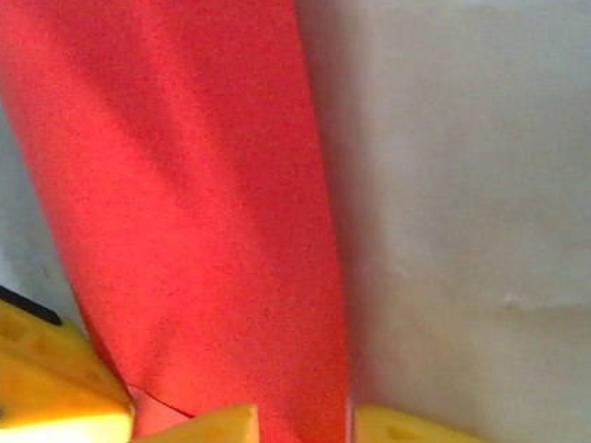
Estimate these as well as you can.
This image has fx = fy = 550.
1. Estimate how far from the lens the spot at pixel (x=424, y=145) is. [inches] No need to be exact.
approximately 3 in
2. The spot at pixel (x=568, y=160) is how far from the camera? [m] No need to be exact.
approximately 0.06 m
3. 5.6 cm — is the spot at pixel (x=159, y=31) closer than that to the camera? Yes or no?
no
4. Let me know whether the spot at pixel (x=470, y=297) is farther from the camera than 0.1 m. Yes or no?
no
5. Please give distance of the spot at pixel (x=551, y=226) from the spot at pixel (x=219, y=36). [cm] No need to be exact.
approximately 6 cm
